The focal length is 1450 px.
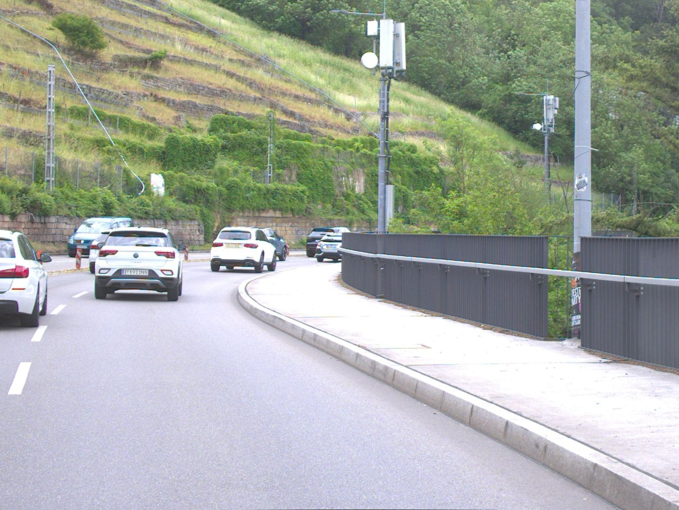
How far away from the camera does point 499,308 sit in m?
20.8

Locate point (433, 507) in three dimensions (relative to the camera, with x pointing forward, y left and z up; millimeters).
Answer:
(8125, -524, -1399)

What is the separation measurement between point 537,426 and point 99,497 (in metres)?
3.29

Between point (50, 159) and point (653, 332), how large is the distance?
56.2 meters

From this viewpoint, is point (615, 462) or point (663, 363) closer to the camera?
point (615, 462)

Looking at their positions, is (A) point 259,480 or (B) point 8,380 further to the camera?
(B) point 8,380

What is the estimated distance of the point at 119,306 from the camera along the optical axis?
91.1 ft

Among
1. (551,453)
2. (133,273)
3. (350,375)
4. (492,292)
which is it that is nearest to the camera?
(551,453)

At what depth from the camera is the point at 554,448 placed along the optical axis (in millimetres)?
9531

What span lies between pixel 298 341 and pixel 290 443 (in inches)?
360

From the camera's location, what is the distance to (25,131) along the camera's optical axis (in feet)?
248

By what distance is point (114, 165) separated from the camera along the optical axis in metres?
78.2

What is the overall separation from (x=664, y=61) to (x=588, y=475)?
21.7 meters

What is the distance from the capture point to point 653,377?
537 inches

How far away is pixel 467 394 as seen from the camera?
40.1 ft

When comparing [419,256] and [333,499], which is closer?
[333,499]

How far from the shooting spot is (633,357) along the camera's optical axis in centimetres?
1550

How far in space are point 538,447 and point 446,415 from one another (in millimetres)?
2428

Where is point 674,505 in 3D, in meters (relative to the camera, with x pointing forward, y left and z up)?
(7.23, -1.67, -1.24)

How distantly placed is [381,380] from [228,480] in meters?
6.15

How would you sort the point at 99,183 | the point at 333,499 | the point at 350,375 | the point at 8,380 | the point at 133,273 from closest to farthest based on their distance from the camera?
the point at 333,499 → the point at 8,380 → the point at 350,375 → the point at 133,273 → the point at 99,183

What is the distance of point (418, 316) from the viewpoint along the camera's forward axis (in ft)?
74.5

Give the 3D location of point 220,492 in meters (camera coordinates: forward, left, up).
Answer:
(8.61, 0.71, -1.39)
